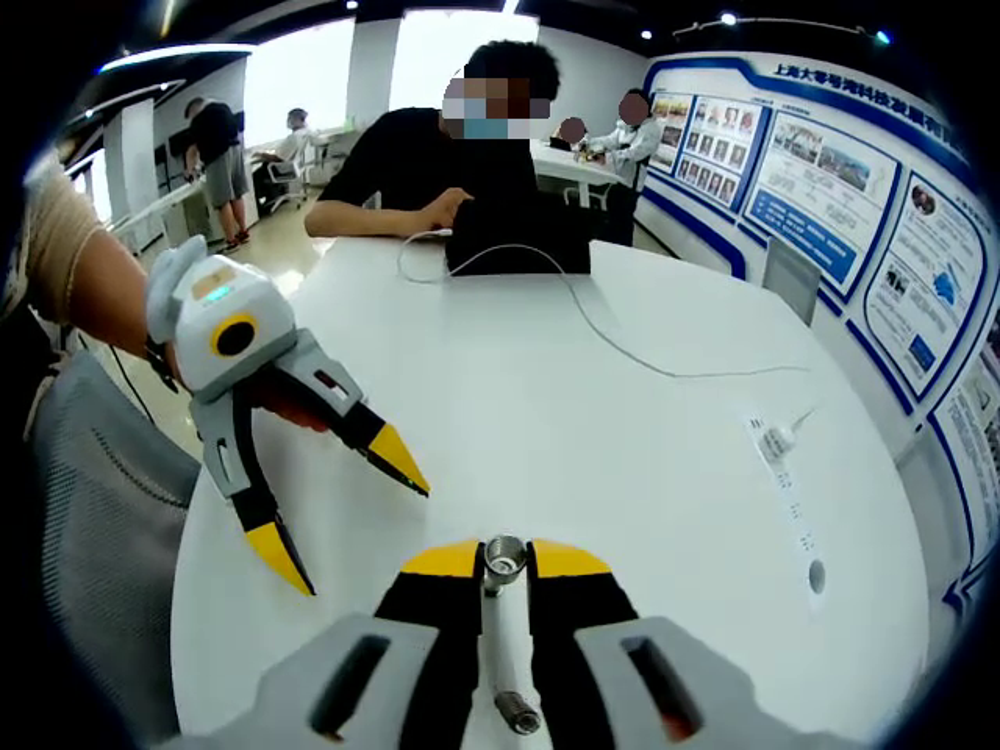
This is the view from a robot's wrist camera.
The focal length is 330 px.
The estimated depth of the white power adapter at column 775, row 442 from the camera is two hundred seventy-two millimetres.
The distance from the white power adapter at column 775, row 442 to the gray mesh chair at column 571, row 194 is two thousand eighteen millimetres.
